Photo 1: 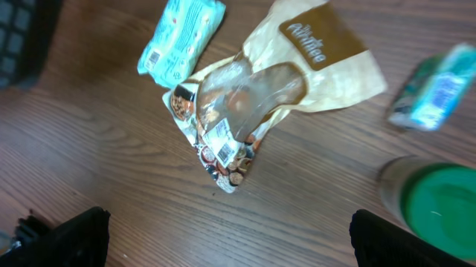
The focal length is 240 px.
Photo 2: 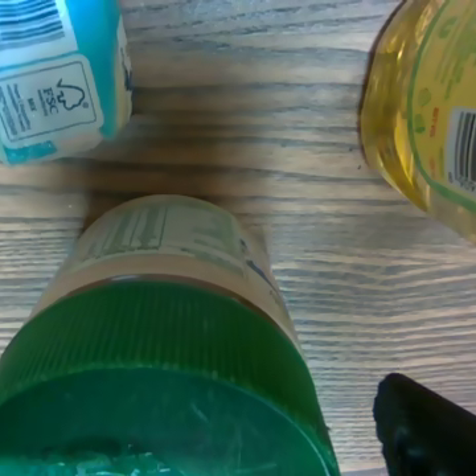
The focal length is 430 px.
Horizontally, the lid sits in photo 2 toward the left.
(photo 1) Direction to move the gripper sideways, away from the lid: left.
